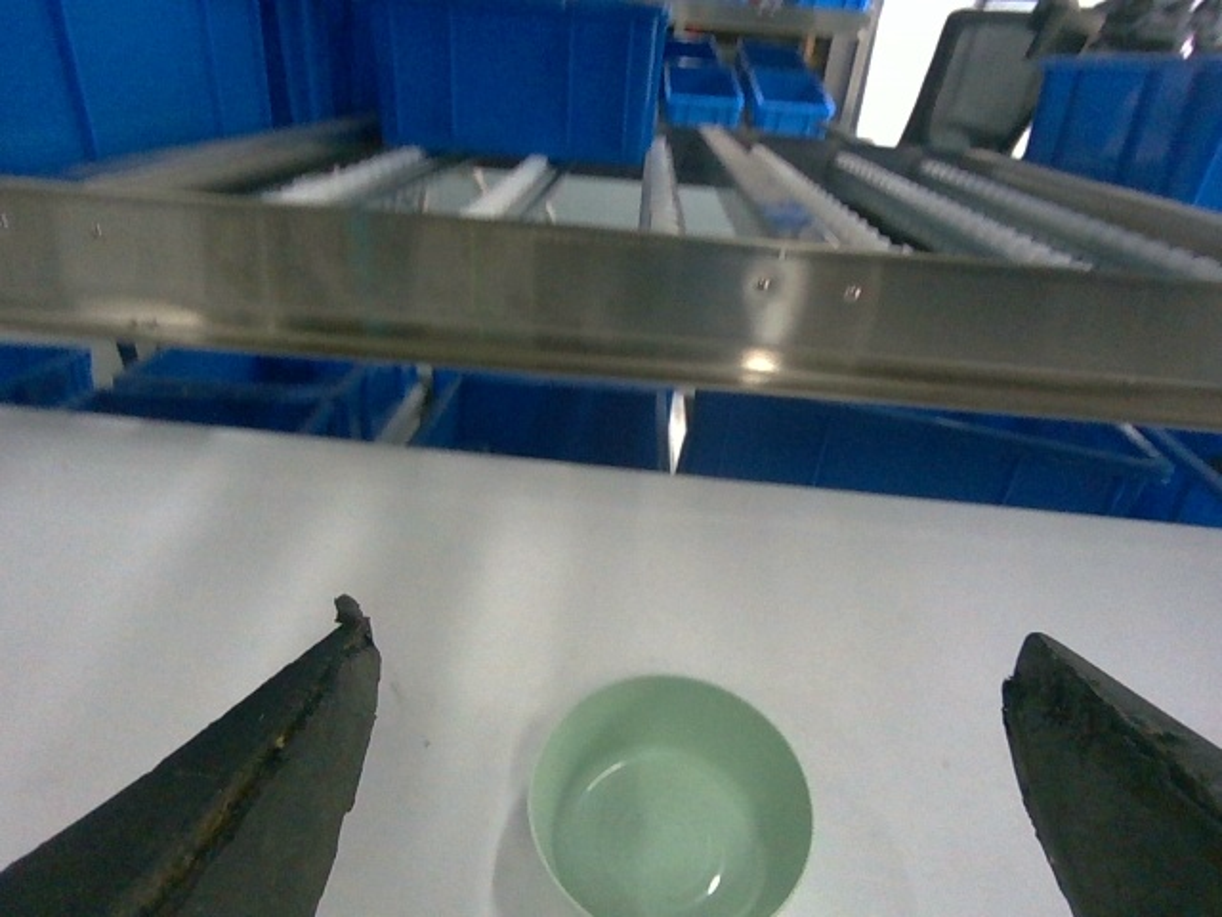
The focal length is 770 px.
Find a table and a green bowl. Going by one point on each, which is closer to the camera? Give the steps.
Table: pixel (230, 537), depth ≈ 48.3 cm
Green bowl: pixel (671, 801), depth ≈ 36.2 cm
Compare the depths: 36.2 < 48.3
Closer to the camera: green bowl
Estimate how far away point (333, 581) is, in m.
0.459
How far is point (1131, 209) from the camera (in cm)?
86.0
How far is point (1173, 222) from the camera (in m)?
0.806
